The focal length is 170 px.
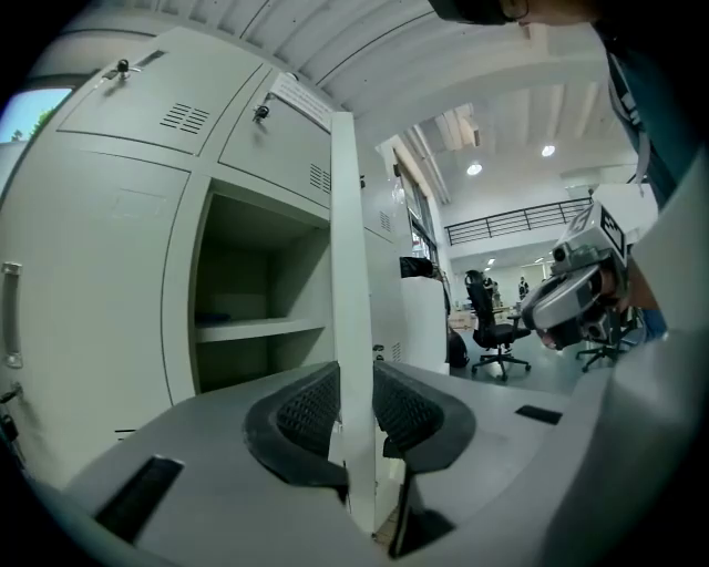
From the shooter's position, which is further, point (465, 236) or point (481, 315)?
point (465, 236)

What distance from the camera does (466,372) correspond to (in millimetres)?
1649

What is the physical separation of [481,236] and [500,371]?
5.74 meters

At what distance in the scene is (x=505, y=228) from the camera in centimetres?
471.3

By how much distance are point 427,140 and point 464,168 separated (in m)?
2.10

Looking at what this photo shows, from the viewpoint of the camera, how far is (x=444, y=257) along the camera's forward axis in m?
5.46

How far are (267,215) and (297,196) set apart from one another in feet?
0.25

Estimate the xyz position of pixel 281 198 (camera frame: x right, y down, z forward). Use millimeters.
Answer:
(-131, -151, 274)

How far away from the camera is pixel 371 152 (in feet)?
2.01

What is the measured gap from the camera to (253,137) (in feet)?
0.75

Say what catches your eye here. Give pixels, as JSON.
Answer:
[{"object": "locker door", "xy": [346, 223]}]

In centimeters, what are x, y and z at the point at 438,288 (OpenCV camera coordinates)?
(46.8, 3.8, 86.9)

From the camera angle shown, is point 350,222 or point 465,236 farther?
point 465,236

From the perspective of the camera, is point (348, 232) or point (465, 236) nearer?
point (348, 232)

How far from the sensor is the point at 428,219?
5319 mm

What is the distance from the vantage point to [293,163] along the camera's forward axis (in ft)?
0.98

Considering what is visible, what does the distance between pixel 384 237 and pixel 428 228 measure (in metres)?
5.29

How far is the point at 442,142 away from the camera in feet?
12.19
